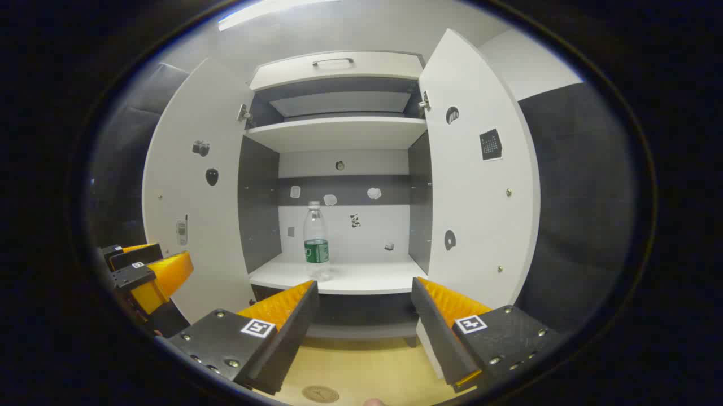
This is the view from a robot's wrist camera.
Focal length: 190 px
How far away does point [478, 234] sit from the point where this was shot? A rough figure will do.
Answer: Around 21 cm.
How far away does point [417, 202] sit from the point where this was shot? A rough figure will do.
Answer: Around 57 cm.
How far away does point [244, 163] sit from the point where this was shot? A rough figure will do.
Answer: Around 40 cm.
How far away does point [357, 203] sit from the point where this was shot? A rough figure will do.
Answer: Around 66 cm.
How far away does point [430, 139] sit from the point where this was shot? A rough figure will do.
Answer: Around 37 cm.
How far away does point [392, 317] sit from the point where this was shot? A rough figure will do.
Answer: Around 49 cm.
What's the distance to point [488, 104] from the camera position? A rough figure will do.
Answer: Around 15 cm.
